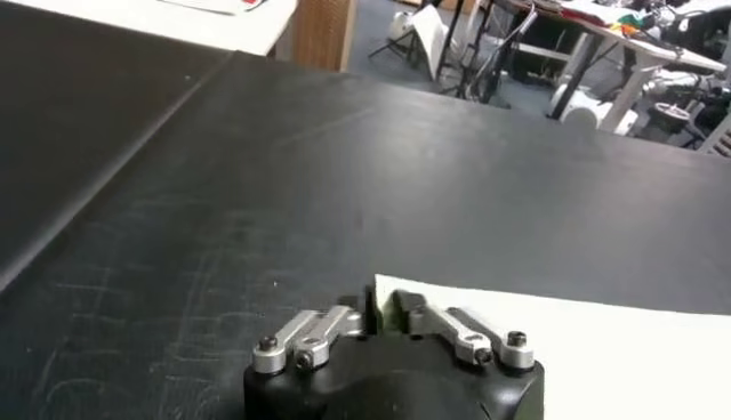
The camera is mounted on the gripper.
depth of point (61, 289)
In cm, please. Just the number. 19.5
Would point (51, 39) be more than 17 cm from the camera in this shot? Yes.
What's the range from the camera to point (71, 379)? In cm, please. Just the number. 16.4
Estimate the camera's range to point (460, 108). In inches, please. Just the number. 20.1
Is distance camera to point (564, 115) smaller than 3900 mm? Yes.
